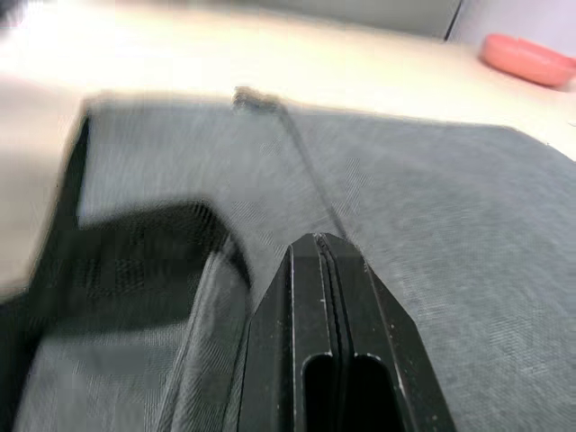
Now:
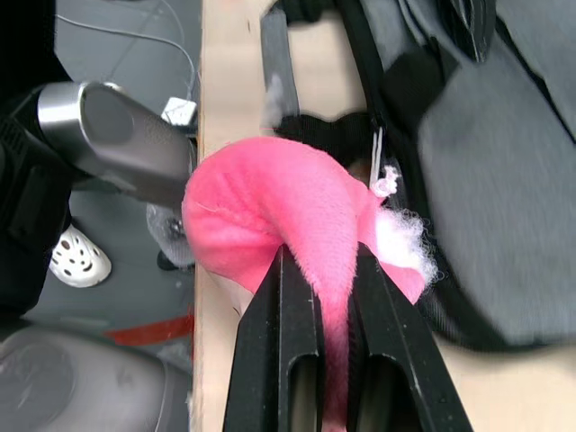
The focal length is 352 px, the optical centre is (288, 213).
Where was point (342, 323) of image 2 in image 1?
moved
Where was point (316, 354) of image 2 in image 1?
on the gripper
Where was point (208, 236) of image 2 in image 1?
out of view
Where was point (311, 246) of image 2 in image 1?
moved
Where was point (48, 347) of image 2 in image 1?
out of view
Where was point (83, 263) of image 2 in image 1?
out of view
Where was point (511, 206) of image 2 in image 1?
out of view
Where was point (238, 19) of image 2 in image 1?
out of view
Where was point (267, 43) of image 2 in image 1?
out of view
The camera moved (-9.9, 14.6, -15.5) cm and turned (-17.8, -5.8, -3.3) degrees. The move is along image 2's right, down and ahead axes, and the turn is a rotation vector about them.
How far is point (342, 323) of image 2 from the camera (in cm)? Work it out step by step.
In image 1: it moved, so can't triangulate
Depth ≈ 6.7 cm
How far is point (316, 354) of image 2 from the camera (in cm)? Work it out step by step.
In image 1: it moves with the camera, so can't triangulate
Depth ≈ 5.9 cm
